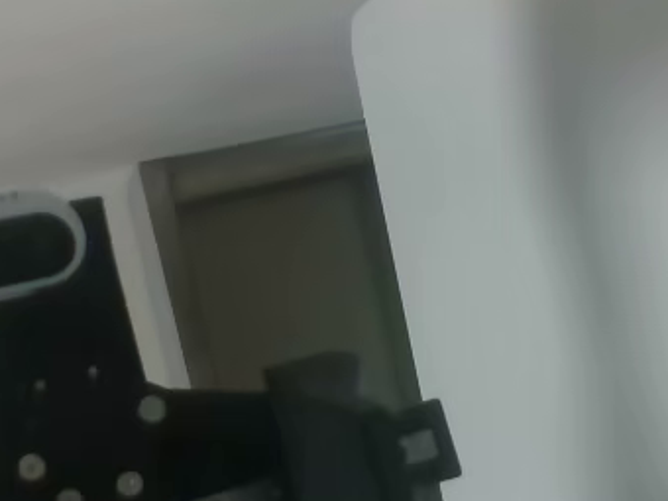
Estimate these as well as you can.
**Question:** How big is the depth gap between the spot at pixel (482, 95) and the spot at pixel (18, 289)? Report lengths in cm.
**Answer:** 27.4

**Question:** the depth at the spot at pixel (101, 333)? Report lengths in cm.
**Answer:** 23.8

**Question:** The spot at pixel (83, 372) and the spot at pixel (244, 197): which of them is farther from the lens?
**Answer:** spot at pixel (244, 197)

**Question:** From this vantage point, how far off is the spot at pixel (661, 158)? Report lengths in cm.
**Answer:** 36.3

**Question:** What's the distance from my viewpoint to the spot at pixel (596, 405)? Report lengths in cm.
**Answer:** 44.8

